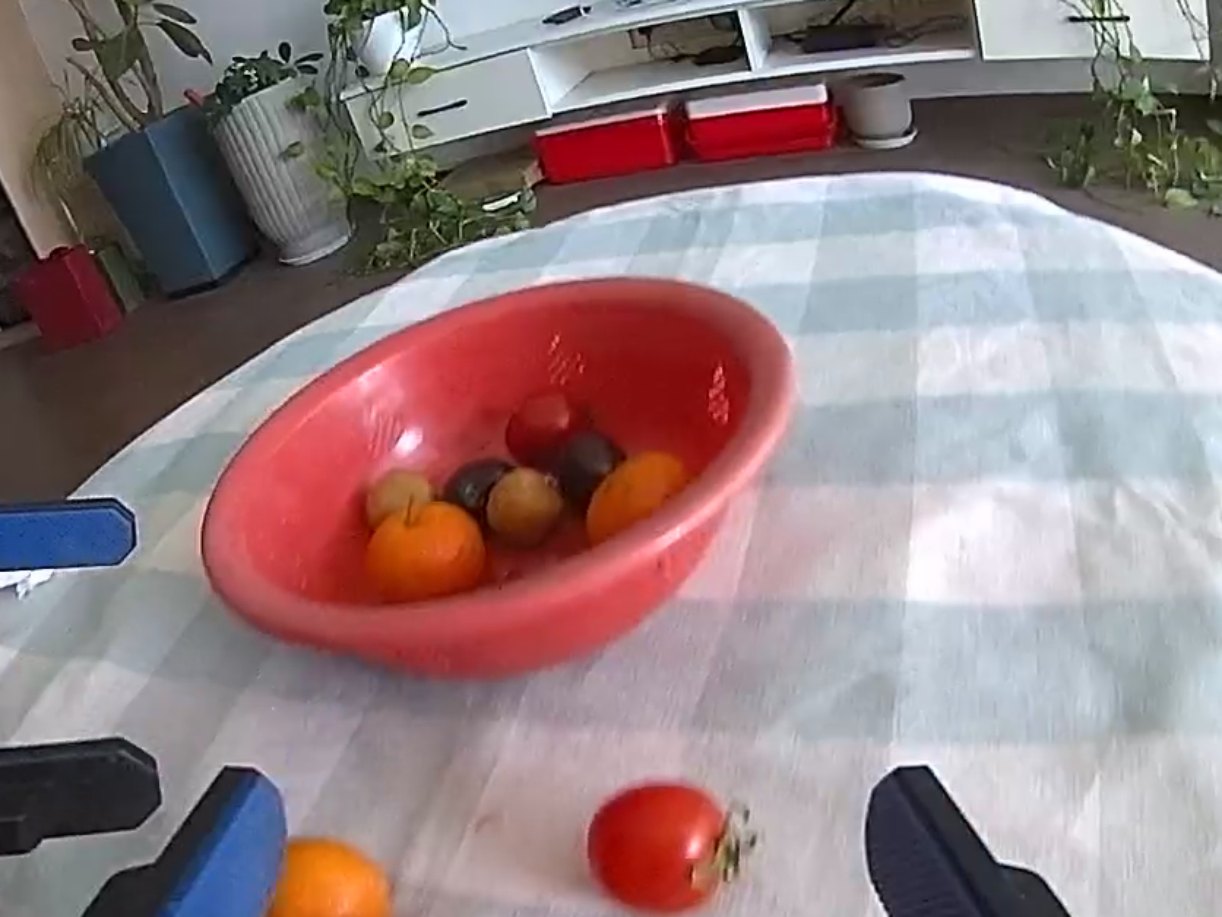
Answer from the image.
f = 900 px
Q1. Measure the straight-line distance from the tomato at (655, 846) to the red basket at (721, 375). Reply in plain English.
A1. My estimate is 16.9 cm.

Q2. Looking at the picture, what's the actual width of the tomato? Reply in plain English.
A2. Approximately 3.4 cm.

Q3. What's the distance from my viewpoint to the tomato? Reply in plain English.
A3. Approximately 18.6 cm.

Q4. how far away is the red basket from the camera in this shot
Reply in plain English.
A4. I'd say 29.9 cm.

